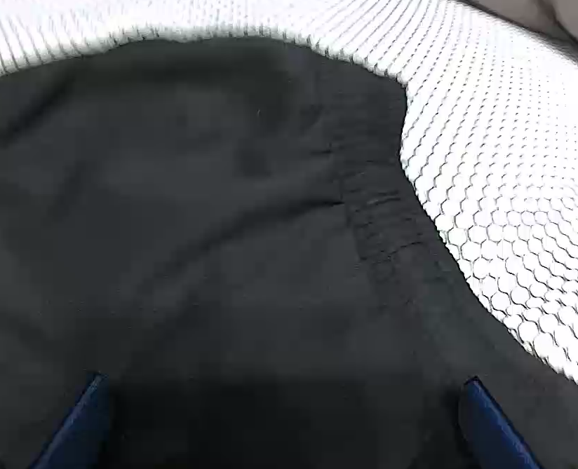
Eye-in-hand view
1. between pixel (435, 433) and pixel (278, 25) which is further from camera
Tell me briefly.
When pixel (435, 433) and pixel (278, 25) are compared by camera distance, the farther is pixel (278, 25).
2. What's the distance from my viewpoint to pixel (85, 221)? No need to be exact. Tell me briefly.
Relative to the camera, pixel (85, 221) sits at a depth of 5 inches.
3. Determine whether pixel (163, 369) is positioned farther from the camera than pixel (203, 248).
no
